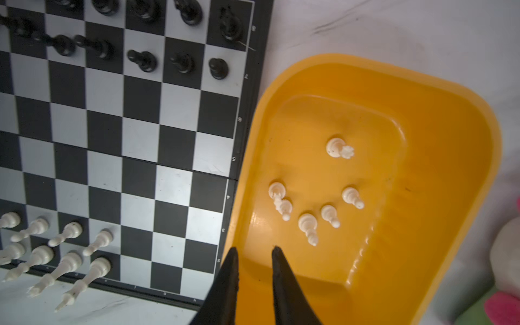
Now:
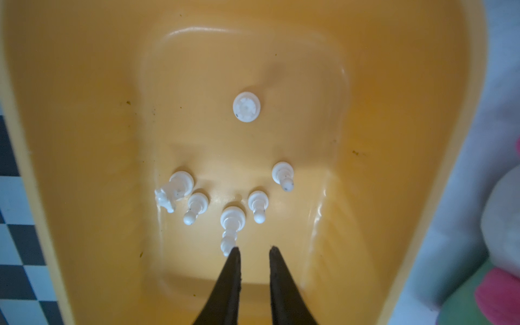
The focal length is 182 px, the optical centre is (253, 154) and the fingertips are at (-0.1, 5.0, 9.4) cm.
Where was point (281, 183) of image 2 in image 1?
[354, 202]
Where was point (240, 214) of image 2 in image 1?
[314, 220]
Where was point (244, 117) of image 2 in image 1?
[333, 154]
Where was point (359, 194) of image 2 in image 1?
[410, 218]
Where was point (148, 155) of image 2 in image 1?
[259, 167]
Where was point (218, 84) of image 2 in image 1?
[319, 130]
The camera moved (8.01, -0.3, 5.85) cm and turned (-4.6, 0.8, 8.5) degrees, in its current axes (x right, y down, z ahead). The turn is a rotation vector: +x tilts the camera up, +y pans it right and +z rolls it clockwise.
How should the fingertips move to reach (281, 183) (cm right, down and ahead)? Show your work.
Same point in image 1: (354, 202)
Lens distortion: small
With the camera's turn undone = (354, 202) rotated by (4.6, -0.8, -8.5) degrees = (354, 172)
Shift in x = 354 - 281 = 73 px
Pixels from centre = 354 - 253 = 101 px
Depth = (focal length * move right - pixels from centre * move ahead) / shift = (182 * 8.01 - 101 * 5.85) / 73 = (1457.82 - 590.85) / 73 = 866.97 / 73 = 11.9 cm
Right of the camera = (x - centre x) * depth / focal length = (281 - 253) * 11.9 / 182 = 1.8 cm
Down from the camera = (y - centre y) * depth / focal length = (183 - 154) * 11.9 / 182 = 1.9 cm
Offset = (right, down, depth) - fingertips = (1.8, 1.9, 11.9) - (-0.1, 5.0, 9.4) = (1.9, -3.1, 2.5) cm
Between the fingers? no
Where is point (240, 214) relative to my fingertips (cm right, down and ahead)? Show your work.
Same point in image 1: (314, 220)
Lens distortion: small
With the camera's turn undone = (314, 220) rotated by (4.6, -0.8, -8.5) degrees = (318, 195)
Shift in x = 318 - 240 = 78 px
Pixels from centre = 318 - 253 = 65 px
Depth = (focal length * move right - pixels from centre * move ahead) / shift = (182 * 8.01 - 65 * 5.85) / 78 = (1457.82 - 380.25) / 78 = 1077.57 / 78 = 13.8 cm
Right of the camera ≈ -1.0 cm
Down from the camera ≈ 4.3 cm
Offset = (right, down, depth) - fingertips = (-1.0, 4.3, 13.8) - (-0.1, 5.0, 9.4) = (-0.9, -0.7, 4.4) cm
Between the fingers? no
